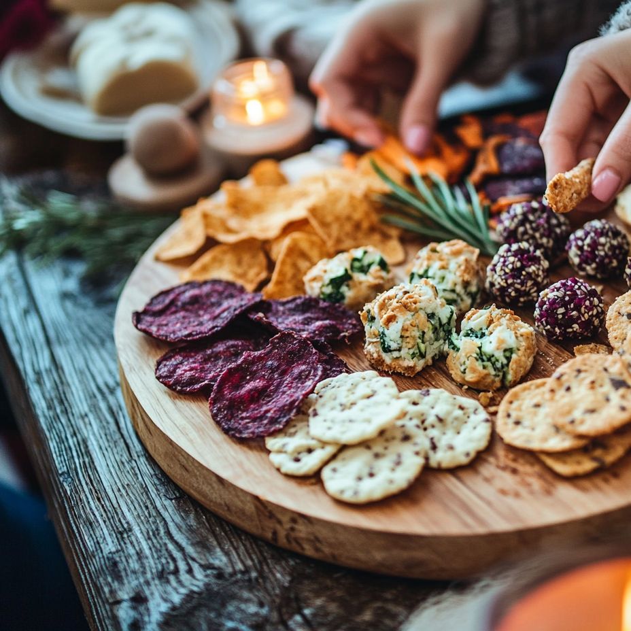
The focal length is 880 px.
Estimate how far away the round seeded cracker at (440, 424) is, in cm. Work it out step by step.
Endpoints: (403, 420), (491, 420)
True size: about 4.2 cm
Size in pixels = 491 - 403 = 88 px
Depth = focal length * true size / size in pixels = 880 * 4.2 / 88 = 42.0 cm
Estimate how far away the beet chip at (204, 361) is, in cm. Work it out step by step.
Endpoints: (155, 368), (266, 343)
True size: about 6.1 cm
Size in pixels = sqrt((266 - 155)^2 + (368 - 343)^2) = 114 px
Depth = focal length * true size / size in pixels = 880 * 6.1 / 114 = 47.1 cm
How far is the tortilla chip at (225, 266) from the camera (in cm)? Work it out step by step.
Endpoints: (189, 265), (267, 278)
True size: about 4.9 cm
Size in pixels = sqrt((267 - 189)^2 + (278 - 265)^2) = 79 px
Depth = focal length * true size / size in pixels = 880 * 4.9 / 79 = 54.6 cm
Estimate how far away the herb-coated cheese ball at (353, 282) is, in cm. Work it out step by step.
Endpoints: (303, 279), (393, 279)
True size: about 5.2 cm
Size in pixels = 393 - 303 = 90 px
Depth = focal length * true size / size in pixels = 880 * 5.2 / 90 = 50.8 cm
